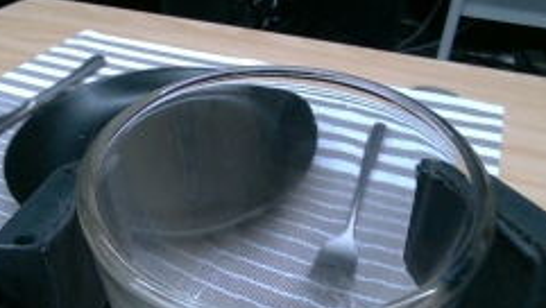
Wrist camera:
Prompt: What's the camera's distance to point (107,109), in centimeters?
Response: ~38.7cm.

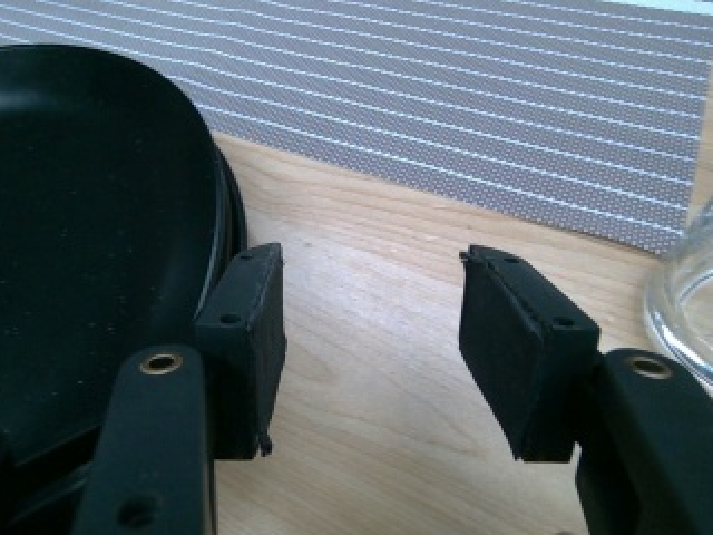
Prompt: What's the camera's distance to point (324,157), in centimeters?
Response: ~20.9cm.

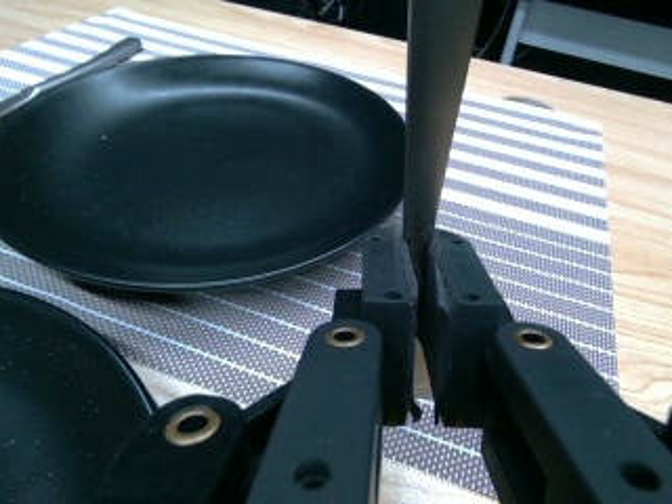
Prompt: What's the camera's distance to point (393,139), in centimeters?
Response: ~25.8cm.

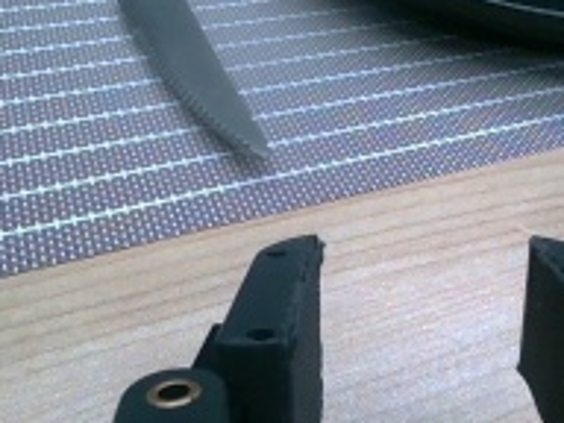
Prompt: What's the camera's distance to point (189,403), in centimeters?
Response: ~6.6cm.

